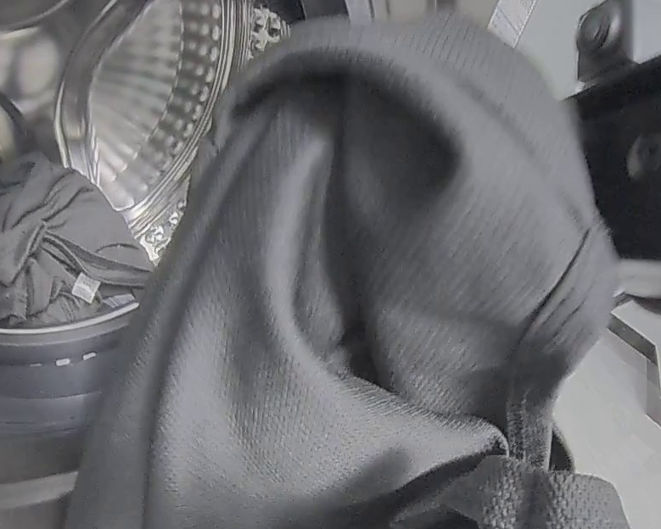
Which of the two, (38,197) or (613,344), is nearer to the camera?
(38,197)

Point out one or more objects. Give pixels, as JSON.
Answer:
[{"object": "cloth", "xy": [333, 342]}]

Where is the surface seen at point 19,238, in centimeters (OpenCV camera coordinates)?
(-20.6, -2.1, 25.2)

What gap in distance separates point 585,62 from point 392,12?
159 millimetres

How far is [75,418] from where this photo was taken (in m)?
0.234

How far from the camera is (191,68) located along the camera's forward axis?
0.479 m

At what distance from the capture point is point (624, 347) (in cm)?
207.6

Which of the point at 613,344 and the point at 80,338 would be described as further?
the point at 613,344

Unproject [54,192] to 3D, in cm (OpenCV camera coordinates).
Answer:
(-26.2, -7.5, 37.4)

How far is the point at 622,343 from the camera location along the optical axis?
2116 mm

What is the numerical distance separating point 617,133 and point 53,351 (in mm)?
329

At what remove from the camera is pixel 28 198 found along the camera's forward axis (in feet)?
1.154

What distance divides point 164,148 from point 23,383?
0.365 metres

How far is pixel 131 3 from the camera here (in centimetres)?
38.5

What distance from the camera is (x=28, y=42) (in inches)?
12.78

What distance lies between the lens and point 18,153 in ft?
1.207

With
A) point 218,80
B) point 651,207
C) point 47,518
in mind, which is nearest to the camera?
point 651,207

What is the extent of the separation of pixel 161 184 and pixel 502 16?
1.382 feet
